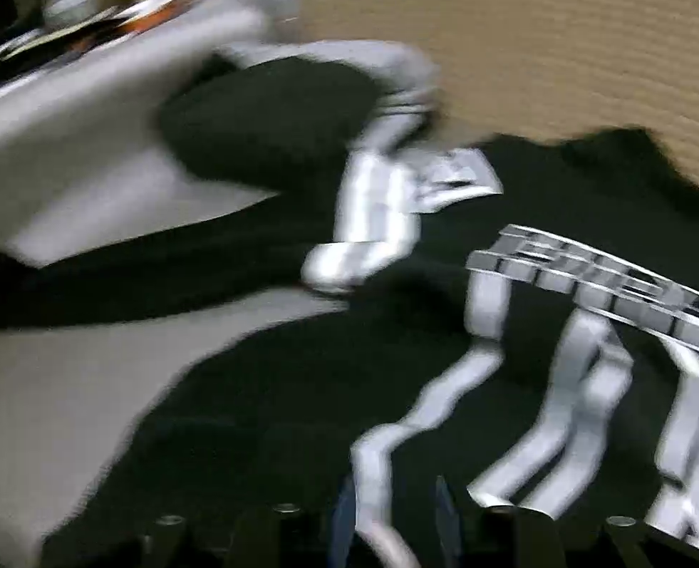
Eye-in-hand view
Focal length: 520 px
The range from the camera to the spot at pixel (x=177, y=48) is 51 centimeters.
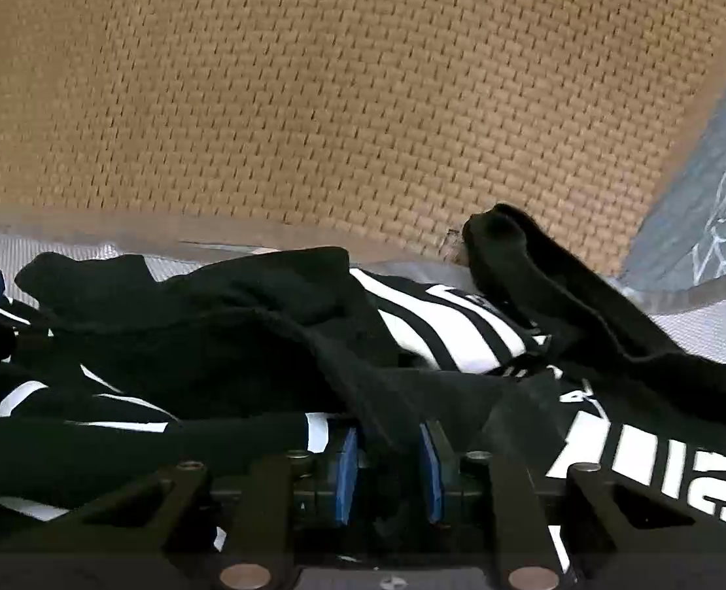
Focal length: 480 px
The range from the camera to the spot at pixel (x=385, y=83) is 37 centimeters.
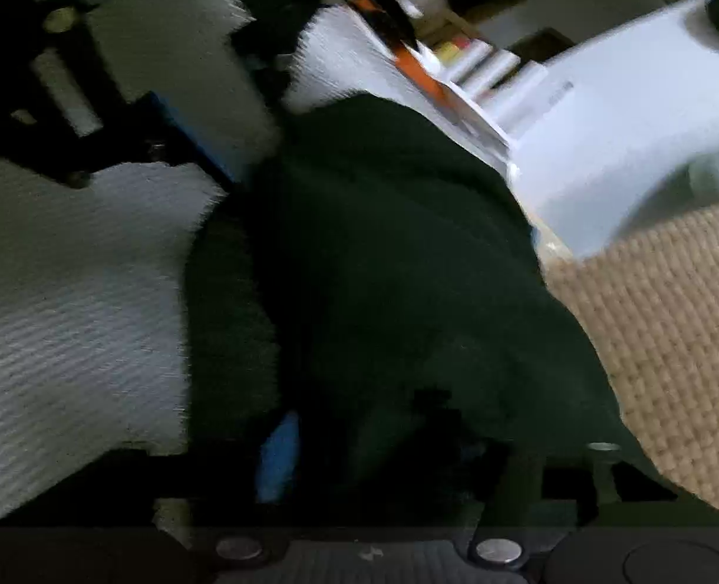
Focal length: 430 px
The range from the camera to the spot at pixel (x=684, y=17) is 42 centimeters.
